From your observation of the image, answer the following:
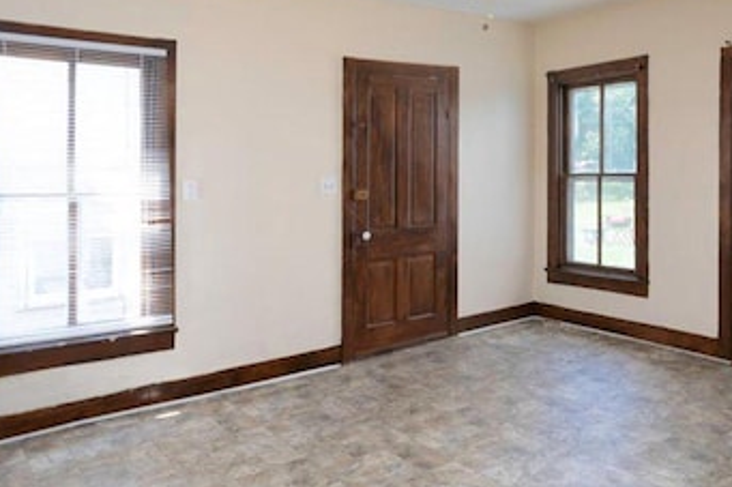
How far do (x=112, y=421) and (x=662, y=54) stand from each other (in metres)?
4.34

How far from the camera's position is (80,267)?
4.08 meters

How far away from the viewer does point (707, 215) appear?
4.43 m

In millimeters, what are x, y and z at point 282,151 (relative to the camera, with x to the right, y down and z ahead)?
(-550, -644, 4608)

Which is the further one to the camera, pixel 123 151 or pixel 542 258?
pixel 542 258

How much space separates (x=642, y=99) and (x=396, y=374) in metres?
2.75

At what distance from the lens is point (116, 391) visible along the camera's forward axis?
4236 millimetres

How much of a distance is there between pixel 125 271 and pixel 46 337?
52 centimetres

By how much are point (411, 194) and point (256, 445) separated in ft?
7.31

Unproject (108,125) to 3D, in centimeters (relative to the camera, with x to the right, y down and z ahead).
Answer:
(-147, -71, 405)

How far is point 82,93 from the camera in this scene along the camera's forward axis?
3.95m

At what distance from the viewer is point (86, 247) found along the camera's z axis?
4080 mm

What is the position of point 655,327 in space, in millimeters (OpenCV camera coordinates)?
(2212, 635, 4912)

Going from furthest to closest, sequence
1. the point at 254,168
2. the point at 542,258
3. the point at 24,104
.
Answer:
1. the point at 542,258
2. the point at 254,168
3. the point at 24,104

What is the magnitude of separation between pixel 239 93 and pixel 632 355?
10.9 feet

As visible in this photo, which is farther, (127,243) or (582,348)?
(582,348)

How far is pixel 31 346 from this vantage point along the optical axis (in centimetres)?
396

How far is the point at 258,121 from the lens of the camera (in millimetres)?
4498

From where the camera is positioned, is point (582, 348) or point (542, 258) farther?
point (542, 258)

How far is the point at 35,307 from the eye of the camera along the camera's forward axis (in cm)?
400

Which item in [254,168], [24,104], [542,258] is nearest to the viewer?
[24,104]

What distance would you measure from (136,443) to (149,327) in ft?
2.36

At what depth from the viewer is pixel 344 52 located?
4.76 m
